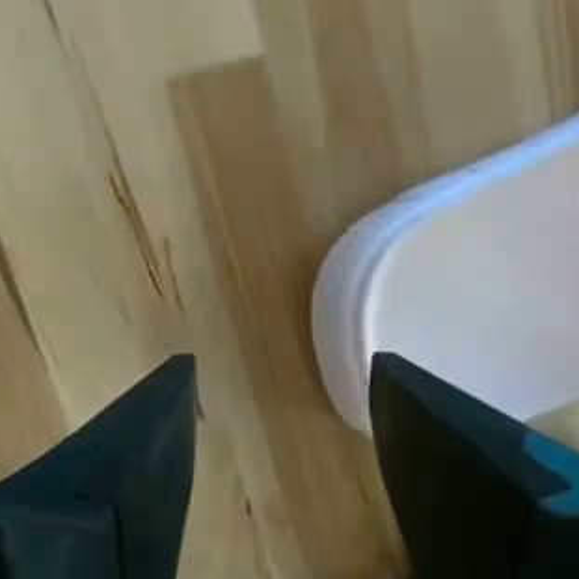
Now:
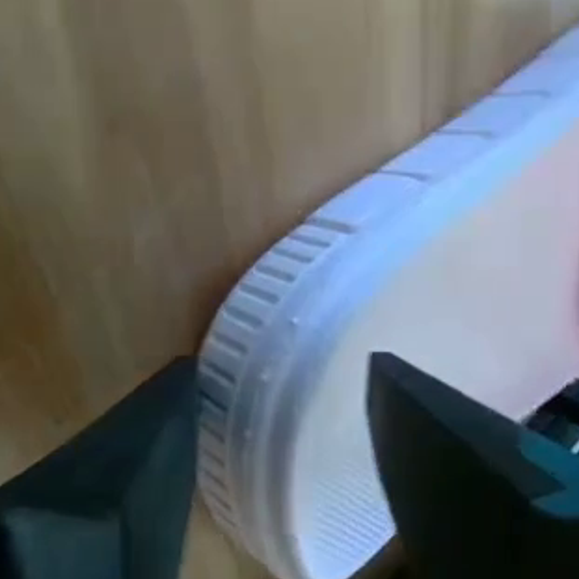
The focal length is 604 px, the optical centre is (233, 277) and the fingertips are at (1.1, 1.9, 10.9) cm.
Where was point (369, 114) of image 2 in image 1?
[504, 114]
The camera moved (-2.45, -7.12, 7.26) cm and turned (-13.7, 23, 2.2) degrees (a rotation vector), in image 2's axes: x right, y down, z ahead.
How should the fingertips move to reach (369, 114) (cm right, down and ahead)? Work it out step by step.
Match in image 1: (504, 114)
Lens distortion: small
With the camera's turn undone = (504, 114) rotated by (13.7, -23, -2.2) degrees = (248, -39)
Parallax in y = -39 − 114 = -153 px
Pixels from centre = -39 − 277 = -316 px
Depth = (focal length × move down − pixels from centre × move ahead) / parallax = (604 × (-7.12) − (-316) × 7.26) / (-153) = (-4300.48 − (-2294.16)) / (-153) = -2006.32 / (-153) = 13.1 cm
Right of the camera = (x − centre x) × depth / focal length = (369 − 233) × 13.1 / 604 = 2.9 cm
Down from the camera = (y − centre y) × depth / focal length = (114 − 277) × 13.1 / 604 = -3.5 cm
From the fingertips = (right, down, depth) − fingertips = (2.9, -3.5, 13.1) − (1.1, 1.9, 10.9) = (1.8, -5.4, 2.2) cm
Between the fingers? no
